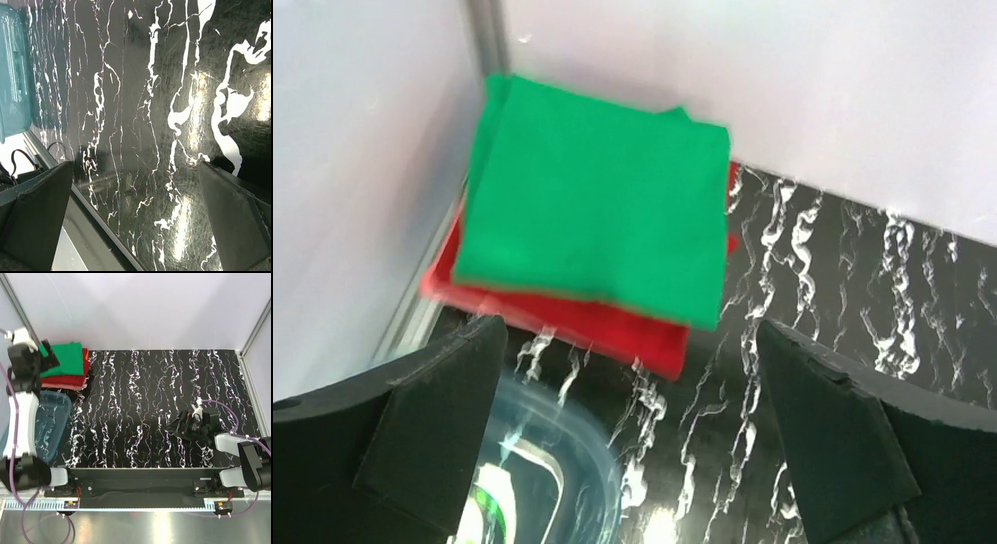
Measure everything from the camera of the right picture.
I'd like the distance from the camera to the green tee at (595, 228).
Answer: roughly 36.7 centimeters
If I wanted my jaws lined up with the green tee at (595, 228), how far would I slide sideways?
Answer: 3.3 centimeters left
